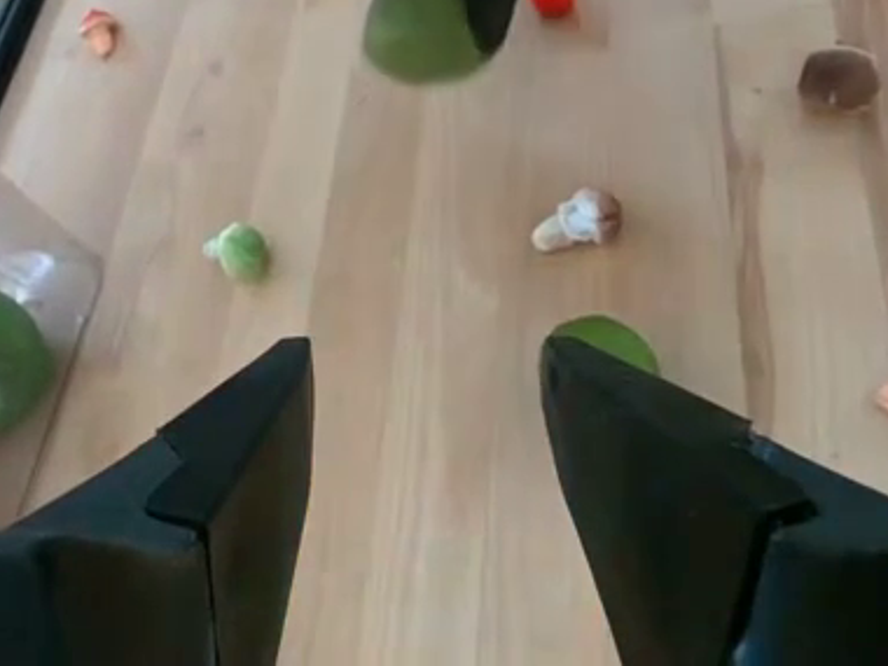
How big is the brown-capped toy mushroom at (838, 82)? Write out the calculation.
Real size ≈ 2.5 cm
Endpoints: (838, 45), (838, 111)
Apparent size = 111 - 45 = 66 px
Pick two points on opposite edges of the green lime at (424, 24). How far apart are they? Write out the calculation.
Real size ≈ 4.2 cm
Endpoints: (366, 47), (464, 10)
Apparent size = √((464 - 366)² + (47 - 10)²) = 105 px
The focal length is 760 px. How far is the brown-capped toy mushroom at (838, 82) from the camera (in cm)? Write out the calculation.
Depth = focal length · real size / apparent size = 760 · 2.5 / 66 = 28.8 cm
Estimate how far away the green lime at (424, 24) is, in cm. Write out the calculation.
Depth = focal length · real size / apparent size = 760 · 4.2 / 105 = 30.4 cm
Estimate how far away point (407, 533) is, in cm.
30.1
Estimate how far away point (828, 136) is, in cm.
30.3
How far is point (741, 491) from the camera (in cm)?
6.3
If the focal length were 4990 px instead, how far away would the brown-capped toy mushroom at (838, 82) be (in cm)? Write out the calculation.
Depth = focal length · real size / apparent size = 4990 · 2.5 / 66 = 189.0 cm
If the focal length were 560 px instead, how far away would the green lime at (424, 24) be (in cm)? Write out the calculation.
Depth = focal length · real size / apparent size = 560 · 4.2 / 105 = 22.4 cm
